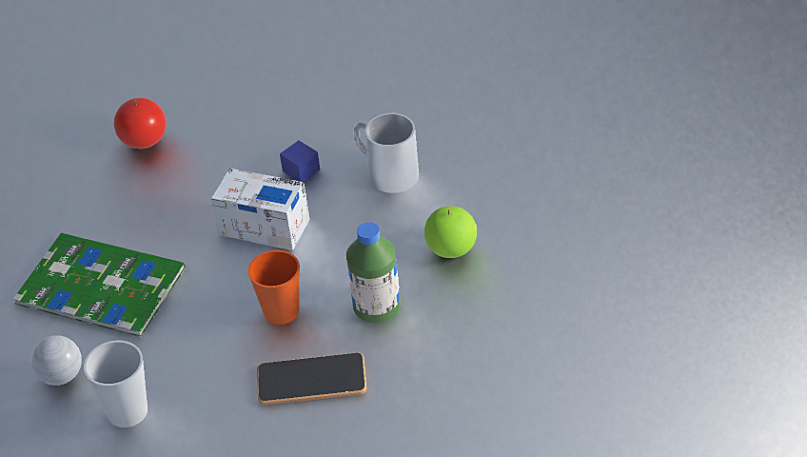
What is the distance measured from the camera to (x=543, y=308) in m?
2.326

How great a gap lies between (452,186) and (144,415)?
0.588m

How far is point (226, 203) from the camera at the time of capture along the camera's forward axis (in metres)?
2.415

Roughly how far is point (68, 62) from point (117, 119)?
258 mm

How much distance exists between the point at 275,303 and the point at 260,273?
0.054 meters

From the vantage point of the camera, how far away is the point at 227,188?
2.431m

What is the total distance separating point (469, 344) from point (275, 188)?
1.221 ft

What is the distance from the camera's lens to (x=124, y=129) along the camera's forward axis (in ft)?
8.445

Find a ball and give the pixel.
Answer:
[56,360]

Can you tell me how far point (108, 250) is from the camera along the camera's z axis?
96.51 inches

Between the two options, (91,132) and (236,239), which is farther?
(91,132)

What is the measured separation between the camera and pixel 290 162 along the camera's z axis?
8.285ft

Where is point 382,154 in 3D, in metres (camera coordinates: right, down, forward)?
(-0.031, -0.107, 2.459)

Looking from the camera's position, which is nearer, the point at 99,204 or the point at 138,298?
the point at 138,298

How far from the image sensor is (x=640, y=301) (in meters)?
2.323

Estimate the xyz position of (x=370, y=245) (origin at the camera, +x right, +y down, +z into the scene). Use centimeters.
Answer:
(-4.4, 2.2, 225.2)

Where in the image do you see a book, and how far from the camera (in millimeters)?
(100,284), 2405 millimeters

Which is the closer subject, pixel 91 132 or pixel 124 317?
pixel 124 317

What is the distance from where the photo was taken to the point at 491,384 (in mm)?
2238
